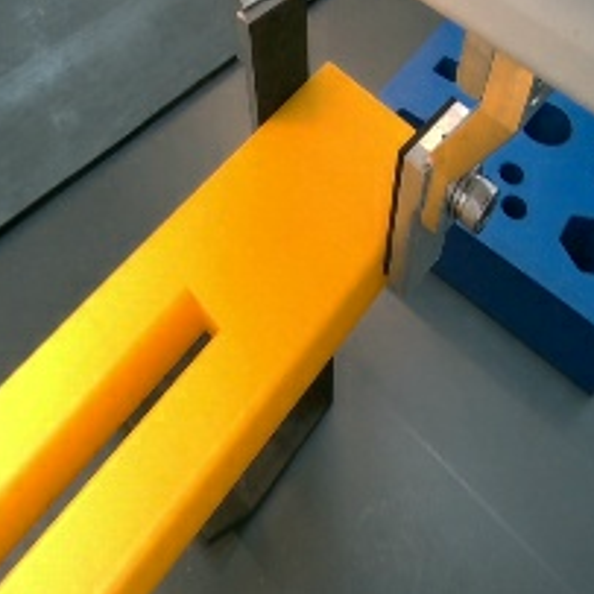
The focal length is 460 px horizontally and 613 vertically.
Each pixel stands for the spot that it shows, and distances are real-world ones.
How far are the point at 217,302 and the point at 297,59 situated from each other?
0.07 m

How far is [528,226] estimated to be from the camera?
312 millimetres

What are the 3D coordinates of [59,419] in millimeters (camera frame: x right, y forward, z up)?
(-58, 115, -23)

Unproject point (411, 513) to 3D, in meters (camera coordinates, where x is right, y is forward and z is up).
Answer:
(0.071, 0.283, -0.101)

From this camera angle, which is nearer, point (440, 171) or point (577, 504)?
point (440, 171)

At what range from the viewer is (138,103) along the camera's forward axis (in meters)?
0.44

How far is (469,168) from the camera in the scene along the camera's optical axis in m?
0.11

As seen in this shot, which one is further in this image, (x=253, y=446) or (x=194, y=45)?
(x=194, y=45)

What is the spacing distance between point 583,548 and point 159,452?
0.892 feet

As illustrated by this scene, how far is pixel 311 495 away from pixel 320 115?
199mm

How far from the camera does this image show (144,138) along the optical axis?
446 millimetres

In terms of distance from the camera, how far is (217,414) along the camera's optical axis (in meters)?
0.11

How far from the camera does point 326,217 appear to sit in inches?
5.25

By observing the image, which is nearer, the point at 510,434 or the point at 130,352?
the point at 130,352

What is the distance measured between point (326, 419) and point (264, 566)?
7.9 cm

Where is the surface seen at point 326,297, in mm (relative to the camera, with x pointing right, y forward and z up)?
(8, 124, 0)

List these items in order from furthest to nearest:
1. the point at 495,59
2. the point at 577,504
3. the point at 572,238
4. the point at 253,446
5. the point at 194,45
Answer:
the point at 194,45, the point at 572,238, the point at 577,504, the point at 253,446, the point at 495,59

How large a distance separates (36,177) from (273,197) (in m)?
0.35

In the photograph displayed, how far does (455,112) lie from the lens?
11.2 cm

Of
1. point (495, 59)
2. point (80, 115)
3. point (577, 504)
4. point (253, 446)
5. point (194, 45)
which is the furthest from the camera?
point (194, 45)

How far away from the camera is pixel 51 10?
0.41 meters

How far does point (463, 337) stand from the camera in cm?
33.4

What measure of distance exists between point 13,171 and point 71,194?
46 millimetres
